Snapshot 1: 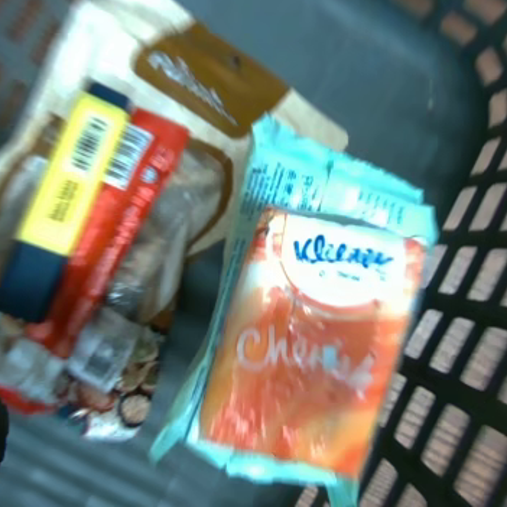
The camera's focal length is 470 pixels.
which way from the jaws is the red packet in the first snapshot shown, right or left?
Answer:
left
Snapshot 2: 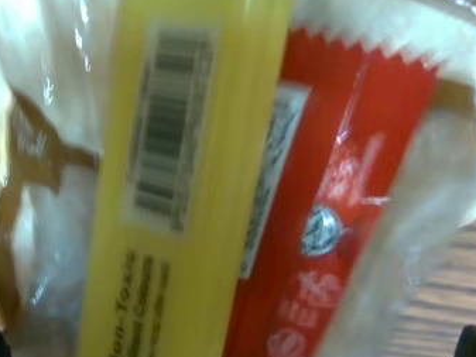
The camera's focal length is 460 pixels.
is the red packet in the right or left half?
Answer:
right
